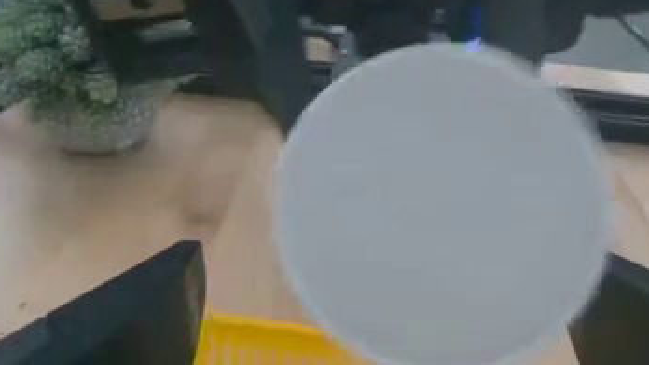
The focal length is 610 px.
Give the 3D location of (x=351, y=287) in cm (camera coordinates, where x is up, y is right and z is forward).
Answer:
(-1.2, 0.3, 7.1)

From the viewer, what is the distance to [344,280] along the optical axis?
0.071 meters

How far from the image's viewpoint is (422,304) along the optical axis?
7.0 cm

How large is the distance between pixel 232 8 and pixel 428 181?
0.304ft

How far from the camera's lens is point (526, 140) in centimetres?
6.9

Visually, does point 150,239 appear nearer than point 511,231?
No

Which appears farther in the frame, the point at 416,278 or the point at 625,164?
the point at 625,164

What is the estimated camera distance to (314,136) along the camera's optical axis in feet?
0.236

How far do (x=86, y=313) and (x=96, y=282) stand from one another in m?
0.305

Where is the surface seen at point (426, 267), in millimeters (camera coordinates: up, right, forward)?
(-10, 12, 70)

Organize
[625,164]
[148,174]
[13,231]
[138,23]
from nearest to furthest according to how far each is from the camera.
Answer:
[138,23] → [13,231] → [148,174] → [625,164]

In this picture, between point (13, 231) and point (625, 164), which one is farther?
point (625, 164)

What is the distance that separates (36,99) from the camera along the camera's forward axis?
0.411 metres

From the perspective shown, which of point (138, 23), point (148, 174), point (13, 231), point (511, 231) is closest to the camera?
point (511, 231)

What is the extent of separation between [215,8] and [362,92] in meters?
0.091

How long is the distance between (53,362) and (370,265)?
0.117 feet

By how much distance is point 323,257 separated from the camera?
0.071 m

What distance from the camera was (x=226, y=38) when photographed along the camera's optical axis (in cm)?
15.0

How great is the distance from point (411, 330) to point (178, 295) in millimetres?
38

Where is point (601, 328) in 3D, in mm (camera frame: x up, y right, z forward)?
(-22, 43, 93)

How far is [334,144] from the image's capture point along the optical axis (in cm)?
7.2

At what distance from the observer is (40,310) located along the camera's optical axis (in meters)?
0.337

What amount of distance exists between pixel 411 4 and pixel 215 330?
0.537 ft
